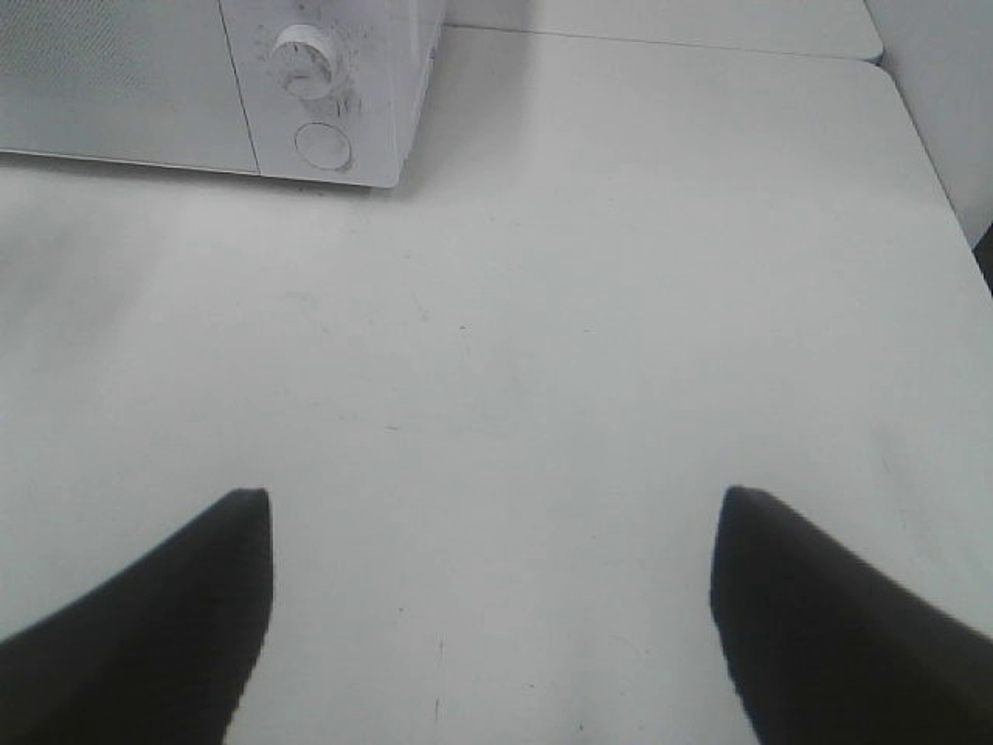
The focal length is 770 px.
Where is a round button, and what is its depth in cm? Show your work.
Pixel: (321, 146)
Opposite edges: (297, 146), (349, 146)
Apparent size = 349 - 297 = 52 px
Real size: about 3.4 cm
Depth = focal length * real size / apparent size = 770 * 3.4 / 52 = 50.3 cm
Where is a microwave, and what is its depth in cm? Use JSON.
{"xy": [284, 89], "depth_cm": 46.6}
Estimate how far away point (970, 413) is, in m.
0.45
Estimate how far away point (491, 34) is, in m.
0.68
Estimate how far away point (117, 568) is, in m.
0.36
